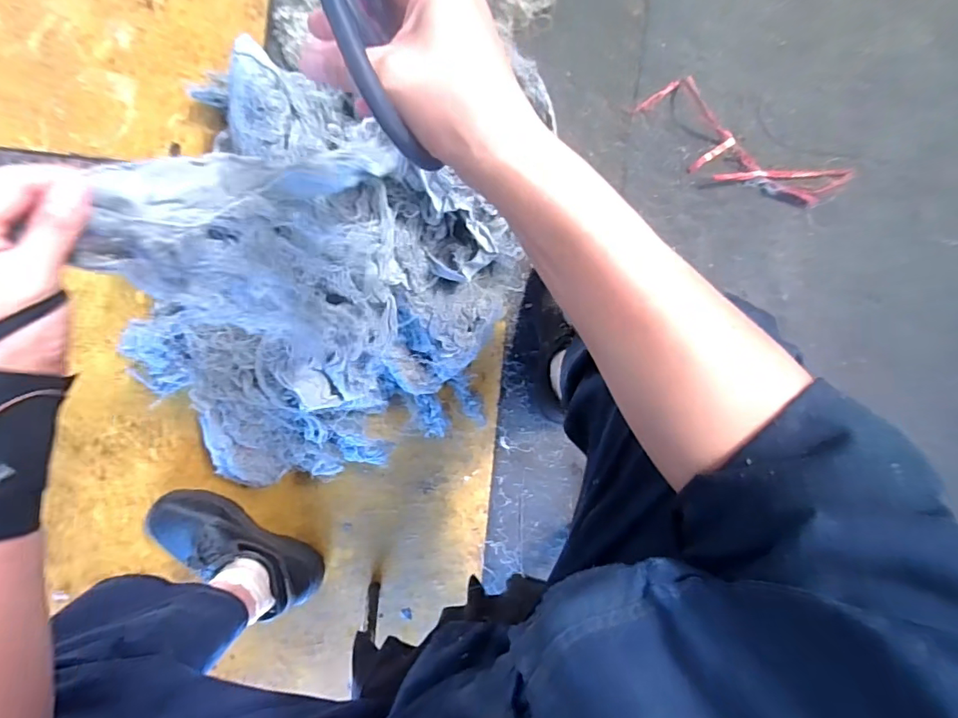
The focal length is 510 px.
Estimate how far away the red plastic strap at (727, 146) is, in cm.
77.8
